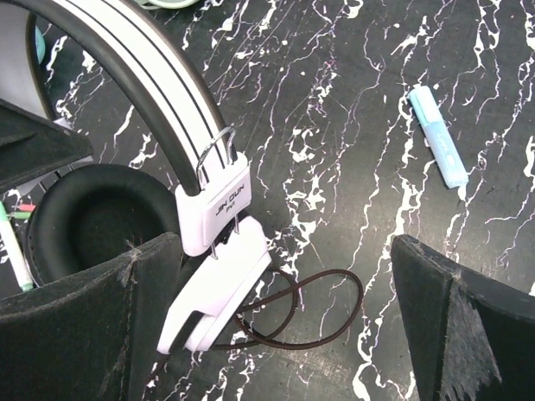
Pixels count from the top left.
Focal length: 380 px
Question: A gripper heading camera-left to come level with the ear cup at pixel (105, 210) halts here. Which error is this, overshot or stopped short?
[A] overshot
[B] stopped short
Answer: [B]

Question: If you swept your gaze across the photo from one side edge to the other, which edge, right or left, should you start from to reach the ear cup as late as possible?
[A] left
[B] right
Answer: [B]

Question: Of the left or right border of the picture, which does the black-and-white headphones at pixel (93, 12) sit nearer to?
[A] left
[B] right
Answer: [A]

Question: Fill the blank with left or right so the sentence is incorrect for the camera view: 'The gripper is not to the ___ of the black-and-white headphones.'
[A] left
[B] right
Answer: [B]

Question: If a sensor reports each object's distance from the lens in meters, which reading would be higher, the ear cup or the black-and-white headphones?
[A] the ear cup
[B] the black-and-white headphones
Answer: [A]

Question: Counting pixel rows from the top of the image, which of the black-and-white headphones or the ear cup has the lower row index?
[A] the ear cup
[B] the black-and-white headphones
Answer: [B]

